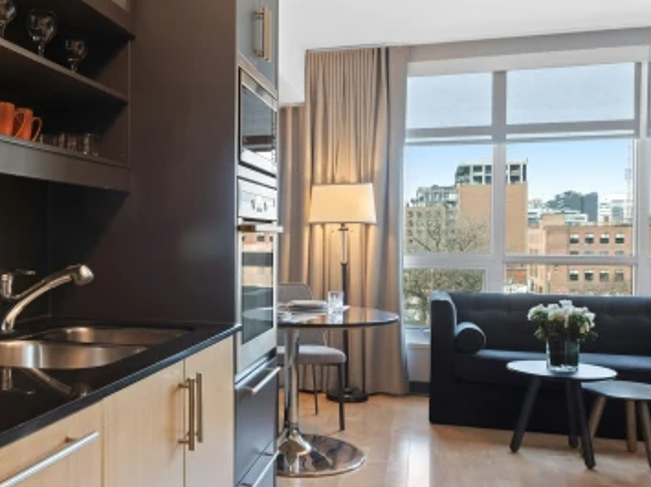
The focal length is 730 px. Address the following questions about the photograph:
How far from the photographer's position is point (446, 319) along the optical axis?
4.77 m

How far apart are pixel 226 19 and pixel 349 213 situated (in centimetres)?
308

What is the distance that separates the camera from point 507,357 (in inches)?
185

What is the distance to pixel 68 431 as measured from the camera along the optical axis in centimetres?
110

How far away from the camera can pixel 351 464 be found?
3.77 meters

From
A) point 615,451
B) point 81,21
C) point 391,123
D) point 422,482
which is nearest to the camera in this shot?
point 81,21

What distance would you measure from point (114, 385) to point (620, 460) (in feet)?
11.9

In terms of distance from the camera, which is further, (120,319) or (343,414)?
(343,414)

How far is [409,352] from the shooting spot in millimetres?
5850

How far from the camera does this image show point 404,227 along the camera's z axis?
5.93 metres

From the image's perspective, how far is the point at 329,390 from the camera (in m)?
5.67

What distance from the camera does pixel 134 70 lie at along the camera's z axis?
2.16 meters

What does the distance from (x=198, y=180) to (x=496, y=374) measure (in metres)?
3.03

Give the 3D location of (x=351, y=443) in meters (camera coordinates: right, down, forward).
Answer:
(0.12, 1.13, 4.19)

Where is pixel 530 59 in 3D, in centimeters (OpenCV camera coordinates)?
(144, -135, 576)

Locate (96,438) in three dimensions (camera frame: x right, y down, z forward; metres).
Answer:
(-0.39, 0.33, 1.19)

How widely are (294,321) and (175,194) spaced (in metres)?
1.58

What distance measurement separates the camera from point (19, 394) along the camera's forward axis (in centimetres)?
111

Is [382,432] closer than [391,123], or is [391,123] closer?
[382,432]

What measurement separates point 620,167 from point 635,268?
736mm

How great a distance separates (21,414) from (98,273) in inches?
48.1

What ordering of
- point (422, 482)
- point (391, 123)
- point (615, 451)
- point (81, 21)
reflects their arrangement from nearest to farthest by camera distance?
point (81, 21) → point (422, 482) → point (615, 451) → point (391, 123)
